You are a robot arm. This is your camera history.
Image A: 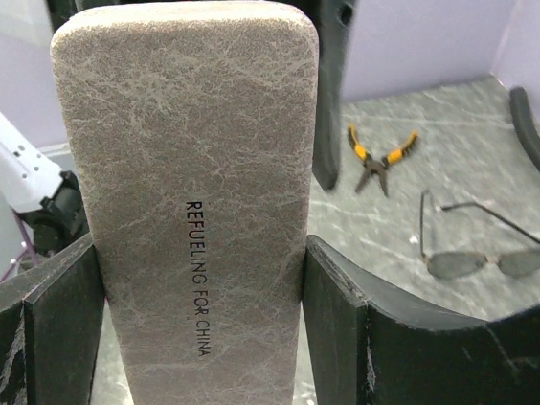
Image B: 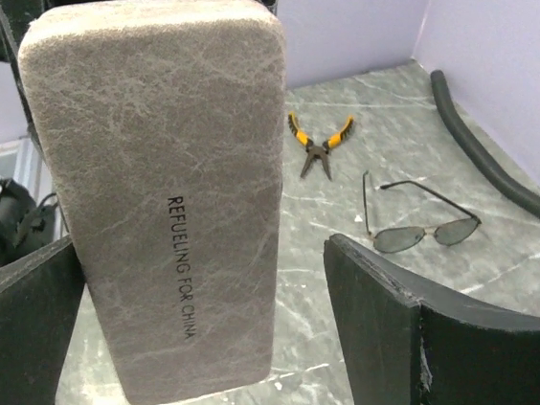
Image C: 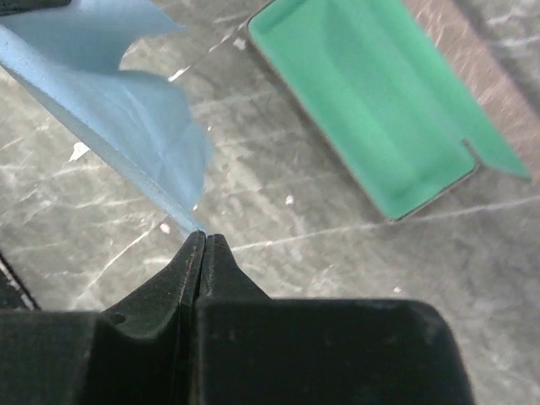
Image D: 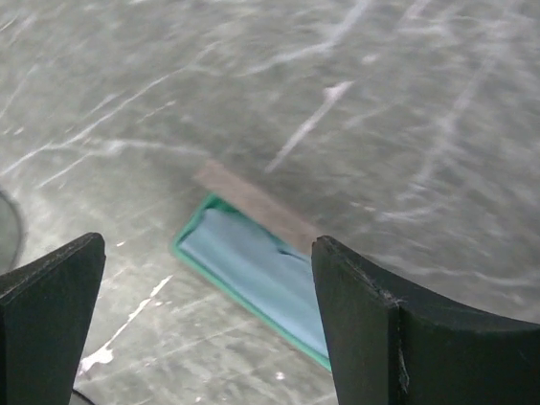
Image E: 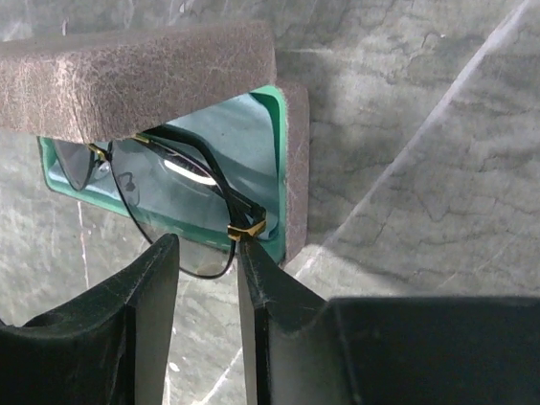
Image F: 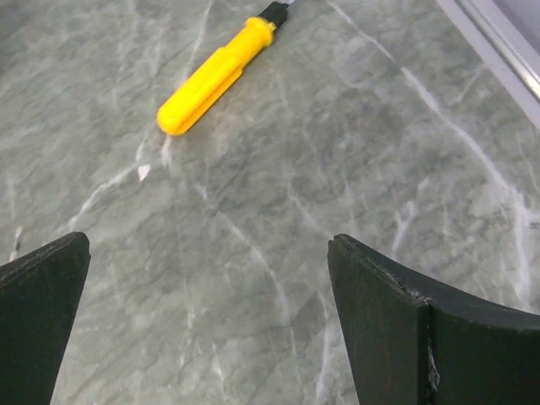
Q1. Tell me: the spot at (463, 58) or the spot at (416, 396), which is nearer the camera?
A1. The spot at (416, 396).

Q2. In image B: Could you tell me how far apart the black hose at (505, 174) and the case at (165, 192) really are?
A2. Around 64.6 cm.

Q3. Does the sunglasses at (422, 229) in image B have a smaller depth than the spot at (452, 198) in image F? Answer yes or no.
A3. No.

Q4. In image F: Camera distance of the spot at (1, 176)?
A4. Around 23.0 cm.

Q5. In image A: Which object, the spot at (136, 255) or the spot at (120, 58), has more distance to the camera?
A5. The spot at (136, 255).

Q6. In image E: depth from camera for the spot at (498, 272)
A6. Around 12.6 cm.

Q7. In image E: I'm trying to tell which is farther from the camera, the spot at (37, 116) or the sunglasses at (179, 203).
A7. The sunglasses at (179, 203).

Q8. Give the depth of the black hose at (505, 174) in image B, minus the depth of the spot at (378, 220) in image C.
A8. 35.0 cm.

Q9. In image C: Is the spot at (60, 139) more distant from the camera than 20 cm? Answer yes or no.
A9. Yes.

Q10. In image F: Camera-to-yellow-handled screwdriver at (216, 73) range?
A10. Around 22.5 cm.

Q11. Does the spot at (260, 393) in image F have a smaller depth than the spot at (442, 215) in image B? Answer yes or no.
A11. Yes.

